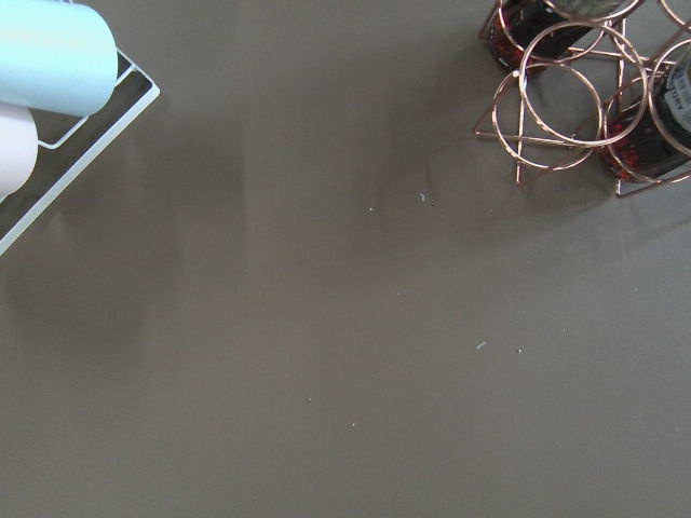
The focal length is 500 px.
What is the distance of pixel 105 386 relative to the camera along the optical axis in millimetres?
416

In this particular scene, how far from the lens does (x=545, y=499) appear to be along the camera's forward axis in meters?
0.42

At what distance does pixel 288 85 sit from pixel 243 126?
0.05 meters

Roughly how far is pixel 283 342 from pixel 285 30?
10.80 inches

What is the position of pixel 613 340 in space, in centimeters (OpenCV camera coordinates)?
(23.0, 6.8, 43.1)

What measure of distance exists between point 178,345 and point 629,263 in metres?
0.39

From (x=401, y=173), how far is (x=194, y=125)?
184 mm

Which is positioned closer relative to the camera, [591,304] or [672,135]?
[672,135]

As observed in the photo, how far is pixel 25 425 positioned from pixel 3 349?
2.60 inches

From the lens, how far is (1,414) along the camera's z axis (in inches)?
16.22

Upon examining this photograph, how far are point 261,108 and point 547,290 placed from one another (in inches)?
11.60

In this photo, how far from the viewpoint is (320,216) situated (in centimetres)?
43.3

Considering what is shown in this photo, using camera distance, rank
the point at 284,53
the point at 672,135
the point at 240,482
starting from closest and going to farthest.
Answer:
1. the point at 672,135
2. the point at 240,482
3. the point at 284,53

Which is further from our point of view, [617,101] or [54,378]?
[617,101]

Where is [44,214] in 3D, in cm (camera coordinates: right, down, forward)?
(-25.7, -4.1, 42.7)

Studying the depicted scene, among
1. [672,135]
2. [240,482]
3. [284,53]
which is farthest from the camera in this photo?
[284,53]

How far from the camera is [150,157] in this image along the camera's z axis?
43.3 cm

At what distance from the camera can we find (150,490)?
410 mm

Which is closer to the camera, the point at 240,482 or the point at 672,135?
the point at 672,135

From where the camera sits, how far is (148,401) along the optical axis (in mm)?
416

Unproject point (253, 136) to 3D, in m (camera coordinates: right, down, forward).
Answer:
(-0.081, -0.109, 0.437)

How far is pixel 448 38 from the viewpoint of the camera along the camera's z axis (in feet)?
1.47

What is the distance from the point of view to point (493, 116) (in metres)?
0.38
